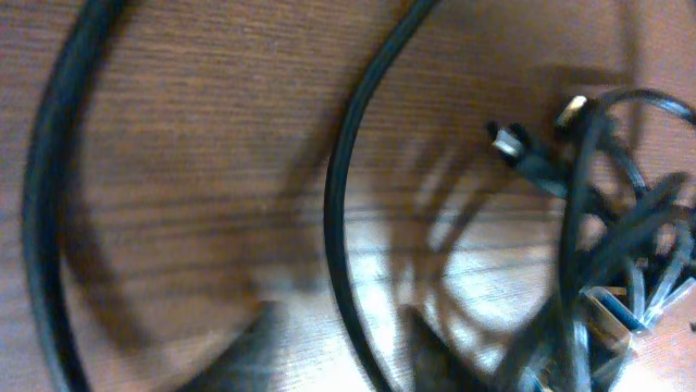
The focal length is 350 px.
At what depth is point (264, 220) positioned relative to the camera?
0.099 metres

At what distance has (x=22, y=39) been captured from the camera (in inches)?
2.81

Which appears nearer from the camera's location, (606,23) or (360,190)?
(360,190)

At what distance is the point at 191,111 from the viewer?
8.7cm

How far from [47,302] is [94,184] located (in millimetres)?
28

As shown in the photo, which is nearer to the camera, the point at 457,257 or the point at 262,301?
the point at 262,301

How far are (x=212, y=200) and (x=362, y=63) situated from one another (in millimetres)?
58

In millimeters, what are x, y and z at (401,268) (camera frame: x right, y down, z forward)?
(18, 25, 123)

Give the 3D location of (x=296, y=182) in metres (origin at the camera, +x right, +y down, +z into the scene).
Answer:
(-0.015, -0.004, 0.102)

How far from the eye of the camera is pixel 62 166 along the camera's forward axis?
0.253 ft

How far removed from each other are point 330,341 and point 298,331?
12mm

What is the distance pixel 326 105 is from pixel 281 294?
2.25 inches

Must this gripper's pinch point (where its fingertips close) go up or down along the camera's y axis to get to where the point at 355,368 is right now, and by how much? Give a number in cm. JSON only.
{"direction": "down", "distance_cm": 2.5}

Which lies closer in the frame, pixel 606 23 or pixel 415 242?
pixel 415 242

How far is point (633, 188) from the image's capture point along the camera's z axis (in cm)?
17.3

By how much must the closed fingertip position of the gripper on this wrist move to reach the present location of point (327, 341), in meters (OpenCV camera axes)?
(-0.006, 0.013, 0.020)

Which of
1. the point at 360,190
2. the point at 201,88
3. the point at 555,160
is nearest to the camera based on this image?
the point at 201,88

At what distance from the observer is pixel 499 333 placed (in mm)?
153

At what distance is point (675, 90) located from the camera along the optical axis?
18.4 cm

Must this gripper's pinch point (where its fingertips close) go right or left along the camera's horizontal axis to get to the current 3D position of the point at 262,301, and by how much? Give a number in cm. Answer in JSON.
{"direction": "left", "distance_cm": 2.4}

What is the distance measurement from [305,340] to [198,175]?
0.060 metres

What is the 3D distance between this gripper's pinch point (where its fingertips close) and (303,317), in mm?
20

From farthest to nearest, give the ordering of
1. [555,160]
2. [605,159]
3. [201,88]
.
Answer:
[605,159]
[555,160]
[201,88]

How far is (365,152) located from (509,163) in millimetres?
62

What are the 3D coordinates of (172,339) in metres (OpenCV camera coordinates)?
(-0.047, 0.038, 0.093)

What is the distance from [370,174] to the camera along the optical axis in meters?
0.112

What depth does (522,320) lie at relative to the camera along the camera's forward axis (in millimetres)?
158
